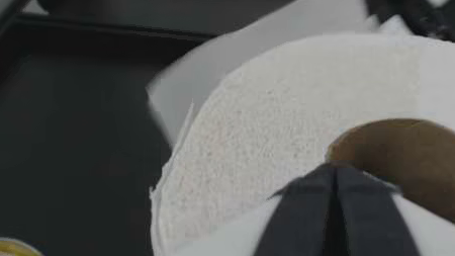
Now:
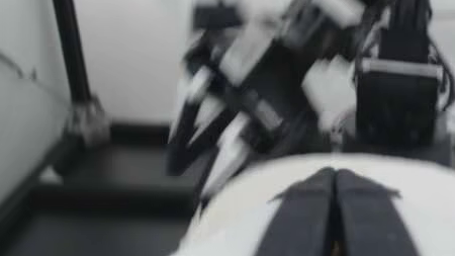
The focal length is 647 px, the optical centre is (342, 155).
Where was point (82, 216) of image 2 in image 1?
[73, 55]
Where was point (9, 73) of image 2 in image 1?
out of view
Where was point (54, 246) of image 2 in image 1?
[42, 89]
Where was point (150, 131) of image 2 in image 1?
out of view
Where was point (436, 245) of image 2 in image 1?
on the gripper
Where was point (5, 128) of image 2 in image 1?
out of view
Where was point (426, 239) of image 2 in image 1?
on the gripper
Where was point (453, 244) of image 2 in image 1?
on the gripper
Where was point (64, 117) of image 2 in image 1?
out of view
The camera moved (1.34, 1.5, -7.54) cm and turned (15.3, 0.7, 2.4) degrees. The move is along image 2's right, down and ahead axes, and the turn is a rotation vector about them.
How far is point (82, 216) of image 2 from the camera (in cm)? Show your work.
Match in image 1: (73, 55)
Lens distortion: small
With the camera's turn undone = (73, 55) rotated by (-15.3, -0.7, -2.4) degrees = (64, 240)
Shift in y = 240 − 216 = 24 px
Pixels from centre = 240 − 155 = 85 px
Depth = (focal length × move down − pixels from centre × move ahead) / shift = (647 × 1.5 − 85 × (-7.54)) / 24 = (970.5 − (-640.9)) / 24 = 1611.4 / 24 = 67.1 cm
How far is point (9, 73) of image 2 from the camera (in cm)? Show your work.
Match in image 1: out of view, so can't triangulate
Estimated depth ≈ 67.2 cm
